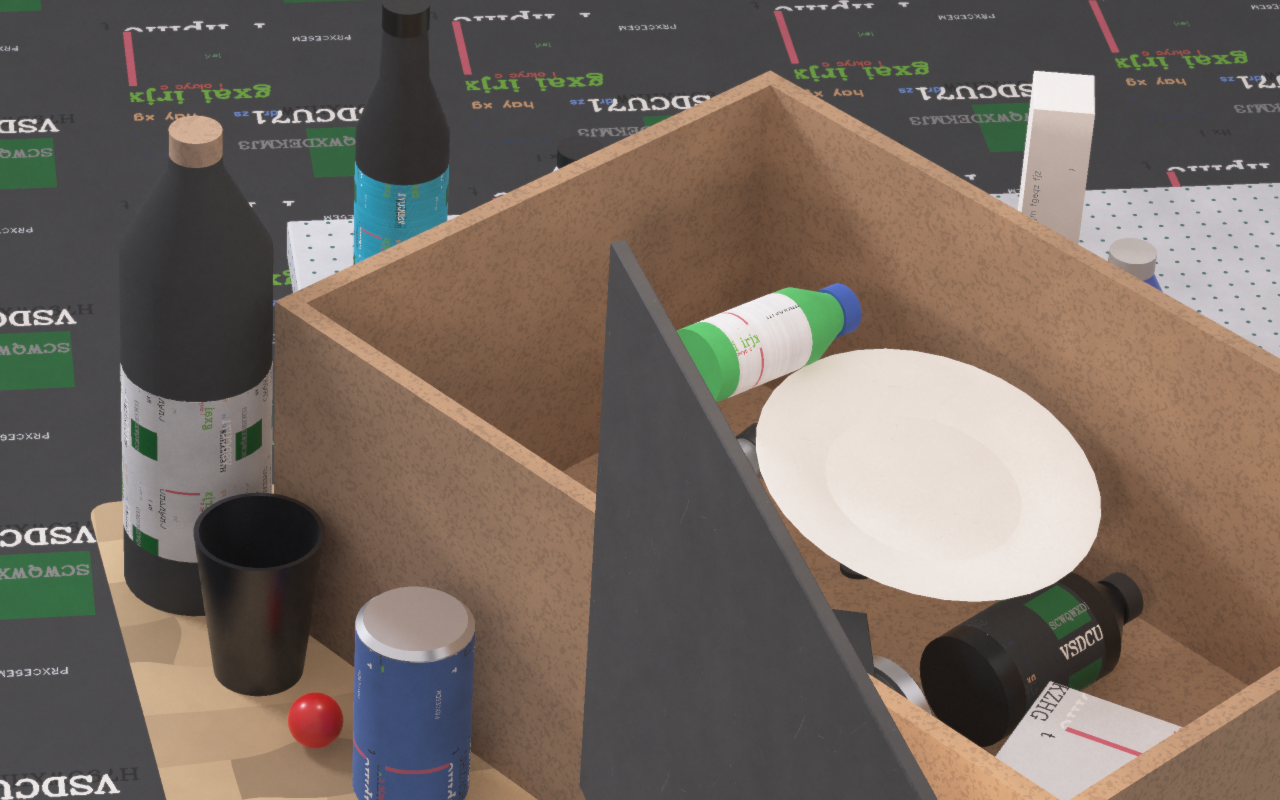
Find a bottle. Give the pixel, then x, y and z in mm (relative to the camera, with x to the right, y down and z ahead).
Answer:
[400,139], at (-151, -164, 2883)

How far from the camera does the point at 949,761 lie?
2305mm

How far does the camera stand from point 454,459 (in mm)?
2525

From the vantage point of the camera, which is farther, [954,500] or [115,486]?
[115,486]

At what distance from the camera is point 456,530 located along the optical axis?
2550 mm

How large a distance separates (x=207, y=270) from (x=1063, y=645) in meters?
0.534

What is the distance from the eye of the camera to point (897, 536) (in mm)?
2614

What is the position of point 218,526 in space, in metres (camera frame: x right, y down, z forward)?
(-0.243, 0.073, 2.644)

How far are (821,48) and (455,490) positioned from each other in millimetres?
2284

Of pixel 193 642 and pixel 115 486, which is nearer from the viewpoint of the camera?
pixel 193 642

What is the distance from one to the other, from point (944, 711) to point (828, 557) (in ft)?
0.564

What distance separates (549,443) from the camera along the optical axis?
9.265ft

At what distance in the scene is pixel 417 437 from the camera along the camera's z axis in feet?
8.345

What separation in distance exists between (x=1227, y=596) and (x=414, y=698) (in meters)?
0.503

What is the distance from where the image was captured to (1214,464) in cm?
265.6

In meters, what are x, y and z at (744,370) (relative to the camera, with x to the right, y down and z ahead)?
(0.060, -0.017, 2.624)

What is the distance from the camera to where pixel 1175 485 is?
2687 millimetres

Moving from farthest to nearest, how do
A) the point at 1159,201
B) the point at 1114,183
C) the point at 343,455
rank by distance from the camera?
1. the point at 1114,183
2. the point at 1159,201
3. the point at 343,455
